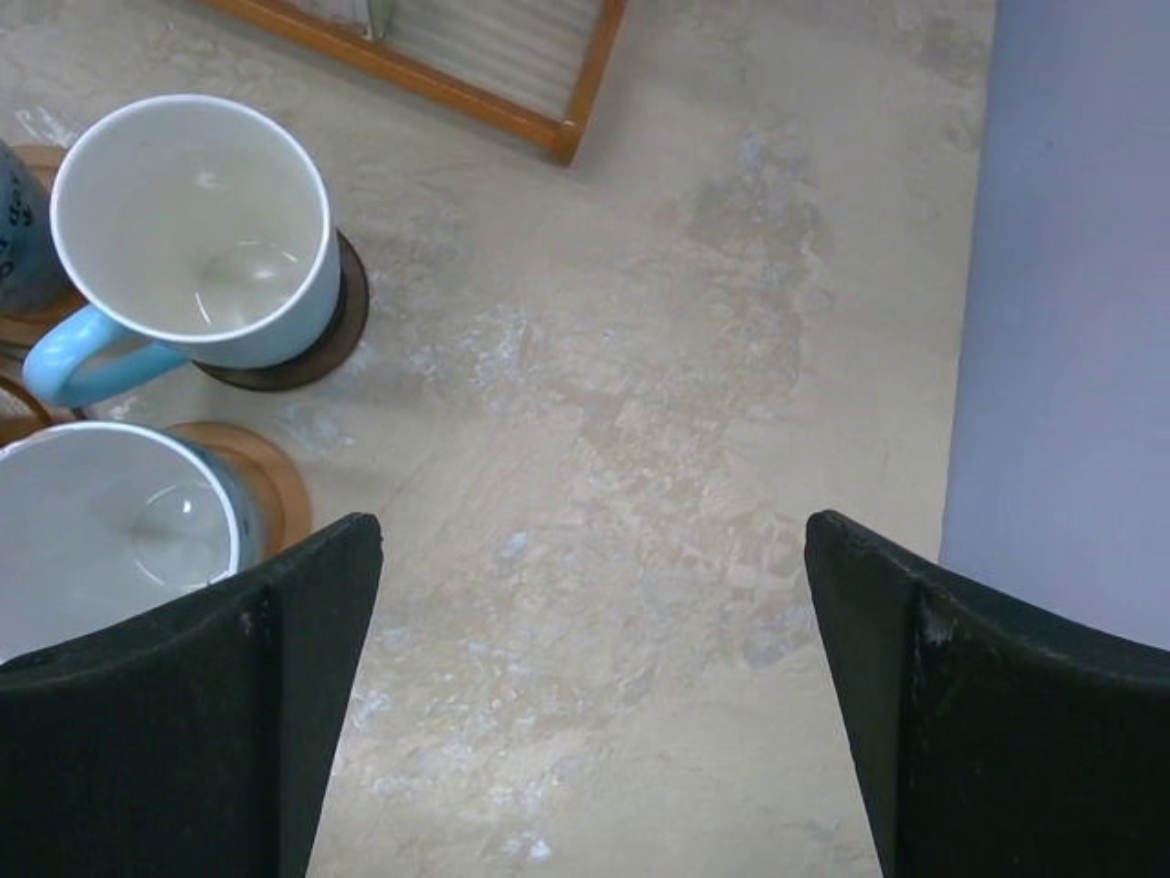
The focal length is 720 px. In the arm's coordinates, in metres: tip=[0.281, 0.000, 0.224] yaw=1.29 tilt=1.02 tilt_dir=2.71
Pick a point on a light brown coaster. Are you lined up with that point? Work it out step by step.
Light brown coaster: pixel (278, 480)
Spot straight below the gripper: (492, 526)
Error right in the image ≈ -0.099 m
Error up in the image ≈ 0.021 m
Image right, in the arm's axes = (cos(yaw), sin(yaw)) = (cos(1.29), sin(1.29)) = (0.277, 0.961)
Image up, in the arm's axes = (-sin(yaw), cos(yaw)) = (-0.961, 0.277)
Move = error right × image right + error up × image up = -0.099 × (0.277, 0.961) + 0.021 × (-0.961, 0.277) = (-0.048, -0.089) m
Goal = tip + move = (0.281, 0.000) + (-0.048, -0.089) = (0.233, -0.089) m
Length of the move = √((-0.048)² + (-0.089)²) = 0.101 m
Lined up (within 0.02 m)? 0.101 ≥ 0.02, so no
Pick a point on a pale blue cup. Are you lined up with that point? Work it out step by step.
Pale blue cup: pixel (192, 220)
Spot straight below the gripper: (492, 526)
Error right in the image ≈ -0.127 m
Error up in the image ≈ 0.123 m
Image right, in the arm's axes = (cos(yaw), sin(yaw)) = (cos(1.29), sin(1.29)) = (0.277, 0.961)
Image up, in the arm's axes = (-sin(yaw), cos(yaw)) = (-0.961, 0.277)
Move = error right × image right + error up × image up = -0.127 × (0.277, 0.961) + 0.123 × (-0.961, 0.277) = (-0.153, -0.088) m
Goal = tip + move = (0.281, 0.000) + (-0.153, -0.088) = (0.128, -0.088) m
Length of the move = √((-0.153)² + (-0.088)²) = 0.177 m
Lined up (within 0.02 m)? 0.177 ≥ 0.02, so no
